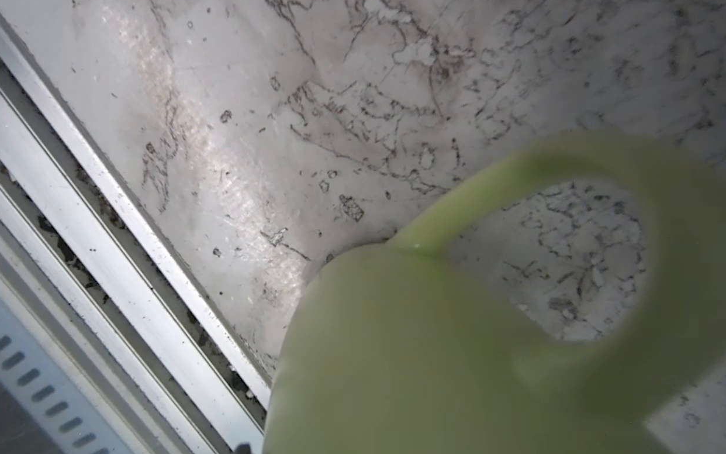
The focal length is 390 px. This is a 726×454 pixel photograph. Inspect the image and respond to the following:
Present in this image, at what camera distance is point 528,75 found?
14.1cm

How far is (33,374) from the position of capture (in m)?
0.162

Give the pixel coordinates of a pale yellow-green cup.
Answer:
(454, 393)

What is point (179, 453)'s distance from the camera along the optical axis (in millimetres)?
178

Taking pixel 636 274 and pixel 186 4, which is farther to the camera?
pixel 636 274

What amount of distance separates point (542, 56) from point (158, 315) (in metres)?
0.169

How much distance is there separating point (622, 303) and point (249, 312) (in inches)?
5.52

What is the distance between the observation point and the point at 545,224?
15.6 cm

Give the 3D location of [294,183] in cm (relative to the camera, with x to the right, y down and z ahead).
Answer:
(-2.7, -1.5, 14.6)

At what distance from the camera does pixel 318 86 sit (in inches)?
5.37

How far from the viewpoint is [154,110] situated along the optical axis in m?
0.134

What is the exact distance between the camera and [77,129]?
0.133m

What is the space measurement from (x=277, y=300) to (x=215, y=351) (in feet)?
0.134

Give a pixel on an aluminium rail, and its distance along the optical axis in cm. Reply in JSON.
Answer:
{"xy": [90, 198], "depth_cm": 14.1}

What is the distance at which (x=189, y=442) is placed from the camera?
18.1cm

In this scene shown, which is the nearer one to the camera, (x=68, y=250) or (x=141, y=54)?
(x=141, y=54)

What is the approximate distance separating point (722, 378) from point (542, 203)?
0.096m

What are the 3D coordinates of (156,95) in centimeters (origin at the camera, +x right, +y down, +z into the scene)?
(-7.5, -4.5, 13.2)
